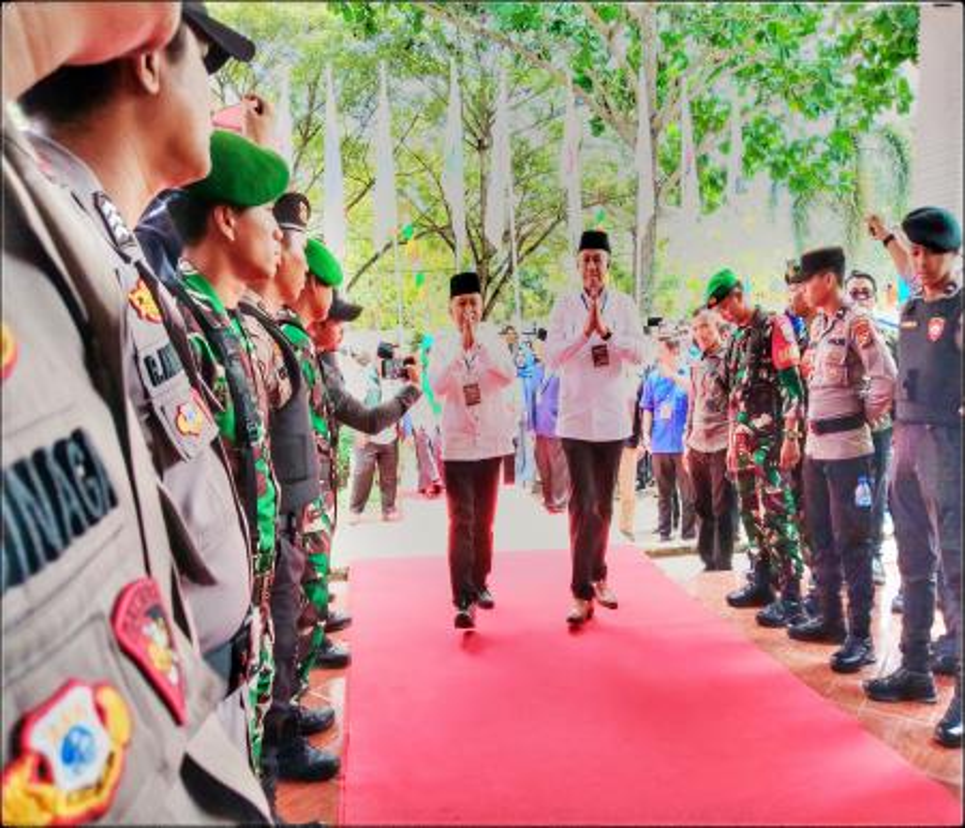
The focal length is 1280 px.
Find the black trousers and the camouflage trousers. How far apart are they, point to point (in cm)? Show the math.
Black trousers: at (286, 636), depth ≈ 459.7 cm
Camouflage trousers: at (314, 588), depth ≈ 477.2 cm
Offset in the image plane ≈ 16.4 cm
Depth offset = 477.2 - 459.7 = 17.5 cm
Distance = √(offset in the image plane² + depth offset²) = √(16.4² + 17.5²) = 24.0 cm
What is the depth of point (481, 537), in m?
4.759
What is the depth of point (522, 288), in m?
4.700
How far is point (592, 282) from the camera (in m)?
4.811
